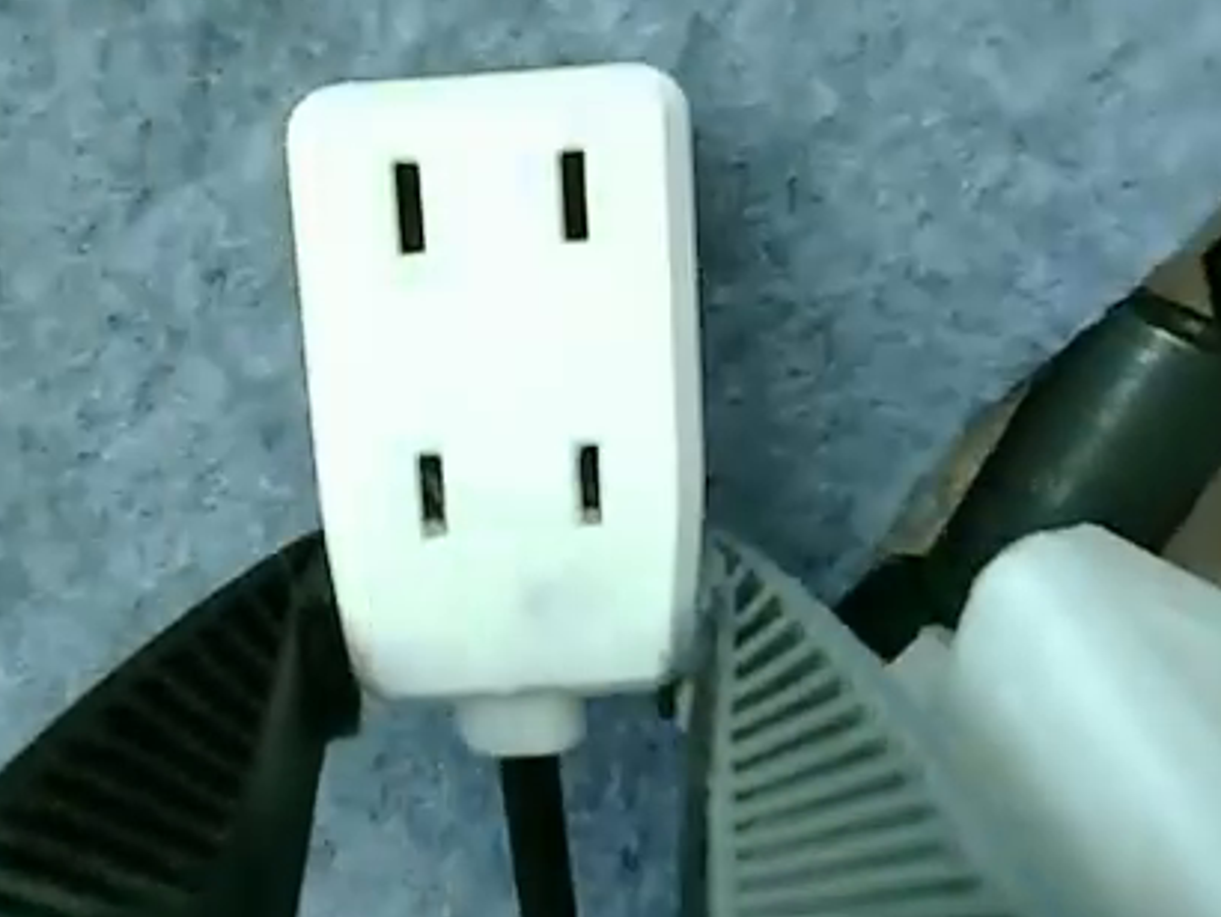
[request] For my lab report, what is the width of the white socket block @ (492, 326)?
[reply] about 3.4 cm
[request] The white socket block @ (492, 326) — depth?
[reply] about 11.4 cm
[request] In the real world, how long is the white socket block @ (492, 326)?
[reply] about 6.2 cm
